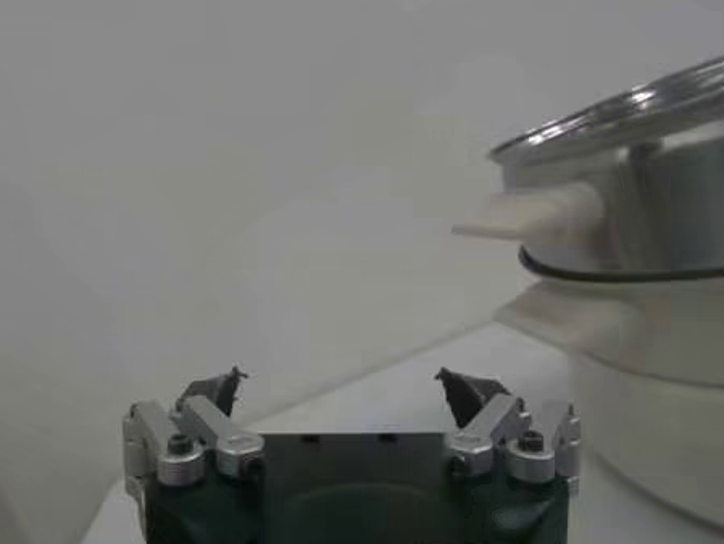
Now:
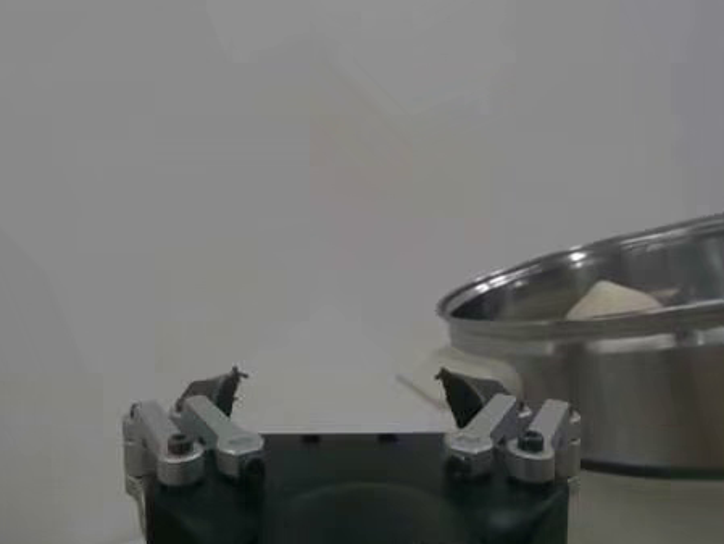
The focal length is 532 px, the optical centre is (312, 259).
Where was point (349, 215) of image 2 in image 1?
[373, 101]
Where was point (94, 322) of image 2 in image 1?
[118, 239]
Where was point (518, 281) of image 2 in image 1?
[576, 129]
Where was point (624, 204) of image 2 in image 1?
[672, 60]
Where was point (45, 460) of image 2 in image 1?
[89, 383]
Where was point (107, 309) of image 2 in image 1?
[130, 225]
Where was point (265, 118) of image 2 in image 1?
[273, 2]
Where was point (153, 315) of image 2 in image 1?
[179, 227]
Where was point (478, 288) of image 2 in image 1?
[531, 139]
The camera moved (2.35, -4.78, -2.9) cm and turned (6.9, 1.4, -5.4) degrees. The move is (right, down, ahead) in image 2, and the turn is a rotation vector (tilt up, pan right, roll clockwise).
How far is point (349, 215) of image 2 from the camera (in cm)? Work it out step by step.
Same point in image 1: (373, 101)
Lens distortion: small
Corrected for the turn = (373, 101) rotated by (-6.9, -1.4, 5.4) degrees = (370, 174)
Shift in y = 174 - 215 = -41 px
Pixels from centre = 174 - 259 = -85 px
Depth = (focal length * move down - pixels from centre * move ahead) / shift = (532 * (-4.78) - (-85) * (-2.9)) / (-41) = (-2542.96 - 246.5) / (-41) = -2789.46 / (-41) = 68.0 cm
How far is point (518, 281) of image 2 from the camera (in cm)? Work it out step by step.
Same point in image 1: (576, 129)
Lens distortion: small
Corrected for the turn = (576, 129) rotated by (-6.9, -1.4, 5.4) degrees = (563, 220)
Shift in y = 220 - 281 = -61 px
Pixels from centre = 220 - 259 = -39 px
Depth = (focal length * move down - pixels from centre * move ahead) / shift = (532 * (-4.78) - (-39) * (-2.9)) / (-61) = (-2542.96 - 113.1) / (-61) = -2656.06 / (-61) = 43.5 cm
